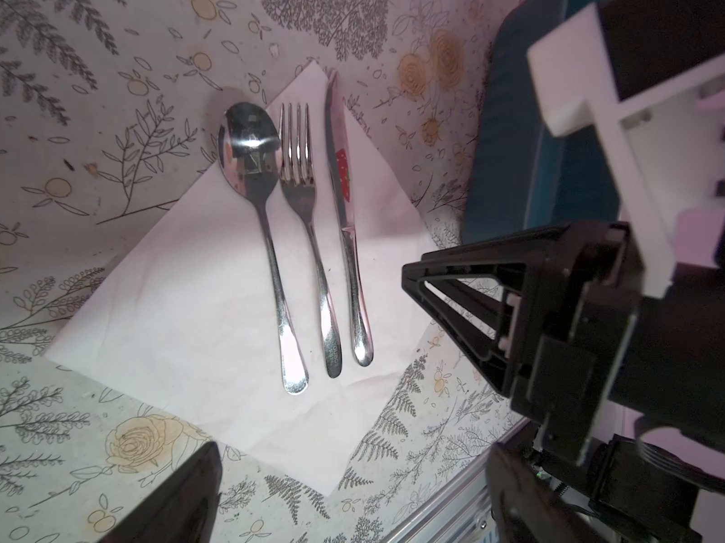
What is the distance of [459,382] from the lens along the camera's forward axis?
303 millimetres

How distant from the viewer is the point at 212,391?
0.568 feet

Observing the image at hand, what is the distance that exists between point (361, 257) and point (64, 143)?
164 mm

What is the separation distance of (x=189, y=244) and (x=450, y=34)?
0.248 metres

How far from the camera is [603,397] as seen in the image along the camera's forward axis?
96mm

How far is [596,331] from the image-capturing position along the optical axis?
0.093 m

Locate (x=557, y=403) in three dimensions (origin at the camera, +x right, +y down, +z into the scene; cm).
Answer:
(6.7, 4.3, 10.6)

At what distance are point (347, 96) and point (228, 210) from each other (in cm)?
10.7

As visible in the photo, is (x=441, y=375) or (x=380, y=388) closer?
(x=380, y=388)

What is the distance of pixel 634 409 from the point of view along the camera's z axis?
0.115m

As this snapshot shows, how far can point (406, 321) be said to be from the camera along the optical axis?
252 millimetres

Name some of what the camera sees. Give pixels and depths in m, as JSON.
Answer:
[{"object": "aluminium rail", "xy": [446, 508], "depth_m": 0.311}]

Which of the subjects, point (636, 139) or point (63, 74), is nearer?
point (636, 139)

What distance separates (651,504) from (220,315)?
415 mm

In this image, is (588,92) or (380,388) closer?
(588,92)

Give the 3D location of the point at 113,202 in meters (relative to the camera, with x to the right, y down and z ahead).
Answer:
(-0.119, -0.031, 0.143)

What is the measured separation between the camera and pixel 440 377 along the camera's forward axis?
286 millimetres

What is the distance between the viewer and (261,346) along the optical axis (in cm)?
18.8
